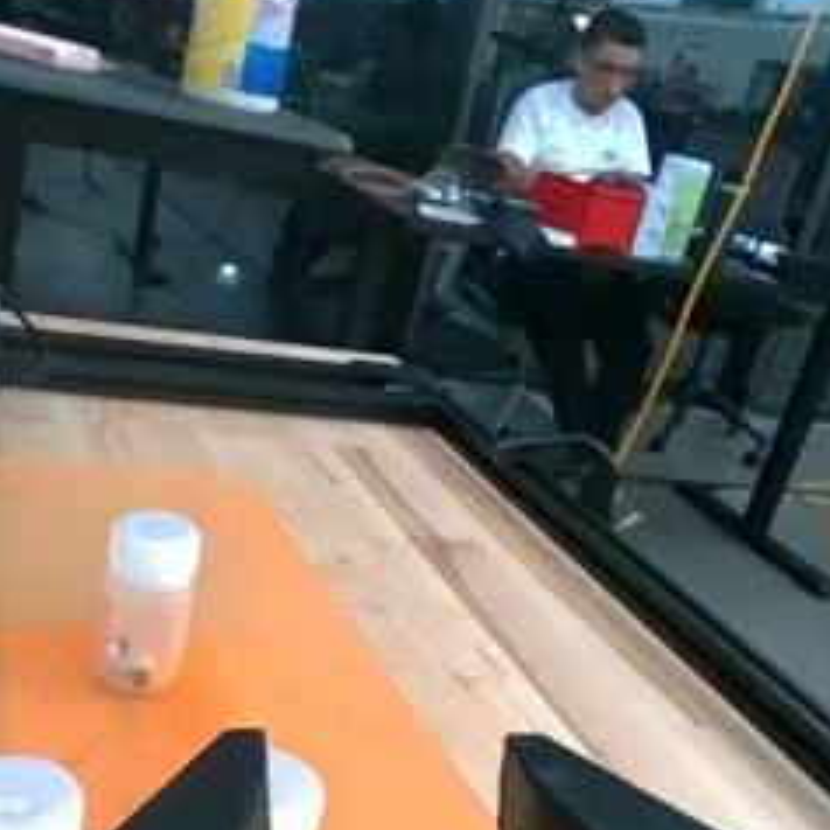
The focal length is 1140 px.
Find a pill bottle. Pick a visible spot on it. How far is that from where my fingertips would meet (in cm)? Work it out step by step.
Where the fingertips would meet: at (402, 774), depth ~ 10.9 cm
Pill bottle: at (152, 541), depth ~ 40.2 cm
Forward = object depth - fingertip depth = 40.2 - 10.9 = 29.3 cm
Right of the fingertips ~ -6.0 cm
Down from the fingertips ~ -3.3 cm
Total distance = sqrt(forward**2 + right**2 + down**2) = sqrt(29.3**2 + (-6.0)**2 + (-3.3)**2) = 30.1 cm
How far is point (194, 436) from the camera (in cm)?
69.8
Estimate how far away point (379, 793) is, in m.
0.335
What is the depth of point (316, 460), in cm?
70.4
